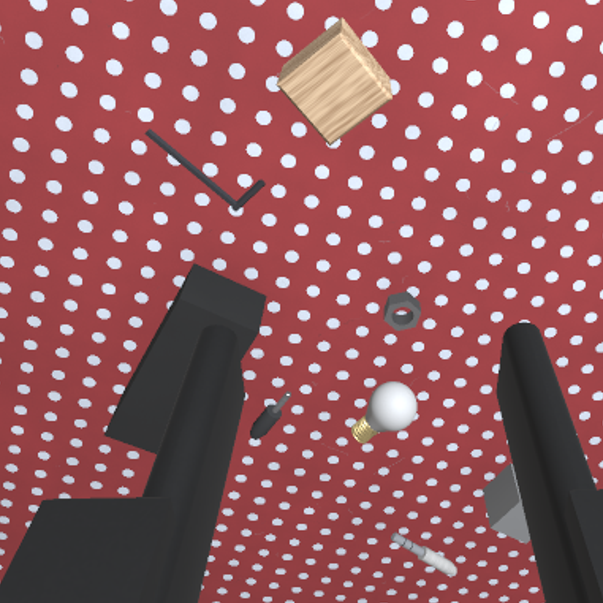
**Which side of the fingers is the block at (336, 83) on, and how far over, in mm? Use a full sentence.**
Measured left/right from the fingertips, the block at (336, 83) sits 15 mm to the left.

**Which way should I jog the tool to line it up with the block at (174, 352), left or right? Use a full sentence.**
To center on the block at (174, 352), the arm must translate left.

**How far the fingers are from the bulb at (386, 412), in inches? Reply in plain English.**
Straight-line range from the fingertips to the bulb at (386, 412): 10 in.

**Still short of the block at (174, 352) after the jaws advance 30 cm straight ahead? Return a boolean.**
False

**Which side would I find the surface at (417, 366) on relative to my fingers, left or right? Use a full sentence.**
The lateral correction needed for the surface at (417, 366) is to the right.

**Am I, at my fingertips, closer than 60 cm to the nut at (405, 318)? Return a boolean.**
True

